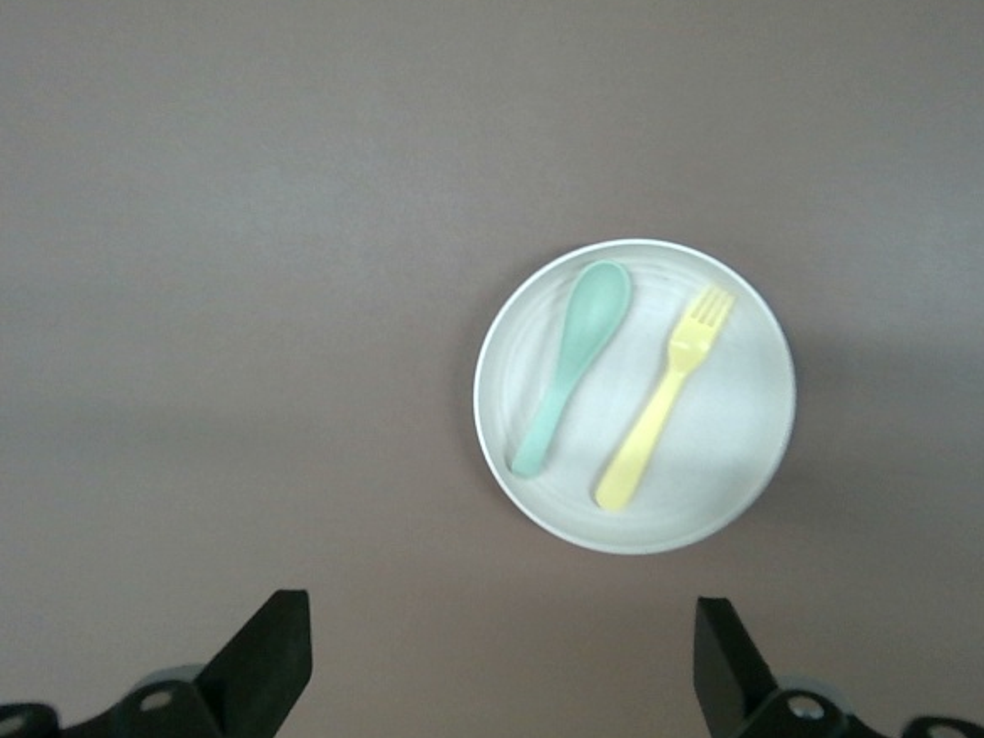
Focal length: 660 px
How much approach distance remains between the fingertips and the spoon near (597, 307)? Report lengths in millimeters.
252mm or so.

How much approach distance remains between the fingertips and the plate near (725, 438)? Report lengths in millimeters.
267mm or so.

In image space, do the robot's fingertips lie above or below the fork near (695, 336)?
In the 2D image, the robot's fingertips are below the fork near (695, 336).

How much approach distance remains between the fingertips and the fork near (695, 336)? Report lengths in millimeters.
260mm or so.

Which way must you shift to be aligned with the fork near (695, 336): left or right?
For the fork near (695, 336), it's right.

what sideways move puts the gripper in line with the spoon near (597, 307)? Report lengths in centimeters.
Close to 4.3cm to the right.

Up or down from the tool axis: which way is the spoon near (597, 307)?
Move up.

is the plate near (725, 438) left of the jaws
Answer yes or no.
no

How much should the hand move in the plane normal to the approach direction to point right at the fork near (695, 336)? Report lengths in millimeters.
It's 106mm to the right and 72mm up.

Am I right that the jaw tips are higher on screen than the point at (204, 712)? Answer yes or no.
Yes.

